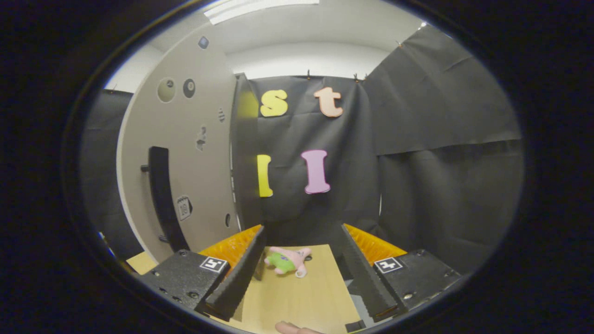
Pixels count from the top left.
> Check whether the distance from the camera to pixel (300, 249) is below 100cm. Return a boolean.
True
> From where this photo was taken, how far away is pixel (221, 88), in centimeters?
31.1
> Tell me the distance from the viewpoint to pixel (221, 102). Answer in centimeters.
33.1
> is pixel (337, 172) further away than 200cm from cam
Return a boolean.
False
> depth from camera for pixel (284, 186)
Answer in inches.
36.9
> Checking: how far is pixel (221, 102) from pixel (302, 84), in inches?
32.0
